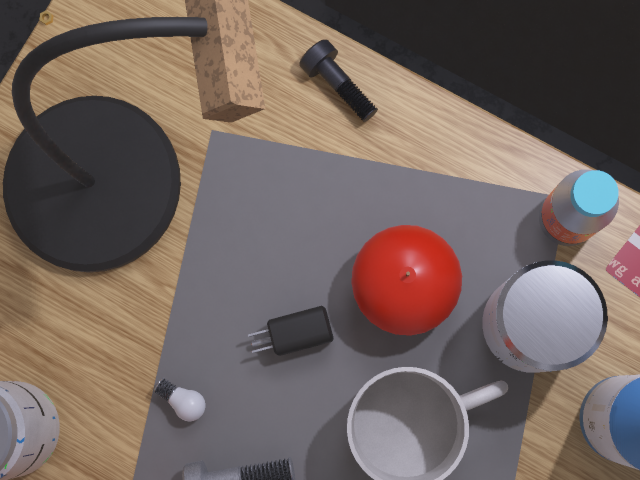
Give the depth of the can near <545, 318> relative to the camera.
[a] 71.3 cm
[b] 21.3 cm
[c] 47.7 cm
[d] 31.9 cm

[a] 71.3 cm

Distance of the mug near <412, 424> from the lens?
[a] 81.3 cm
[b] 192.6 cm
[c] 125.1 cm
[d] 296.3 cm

[a] 81.3 cm

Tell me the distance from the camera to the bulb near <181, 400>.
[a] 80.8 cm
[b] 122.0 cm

[a] 80.8 cm

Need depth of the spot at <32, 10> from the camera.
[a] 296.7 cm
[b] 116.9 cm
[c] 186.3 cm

[c] 186.3 cm

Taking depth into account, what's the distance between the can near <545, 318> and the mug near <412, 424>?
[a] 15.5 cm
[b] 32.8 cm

[a] 15.5 cm

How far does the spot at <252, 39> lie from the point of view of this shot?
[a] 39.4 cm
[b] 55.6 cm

[b] 55.6 cm

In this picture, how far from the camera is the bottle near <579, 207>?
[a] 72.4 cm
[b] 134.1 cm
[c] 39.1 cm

[a] 72.4 cm

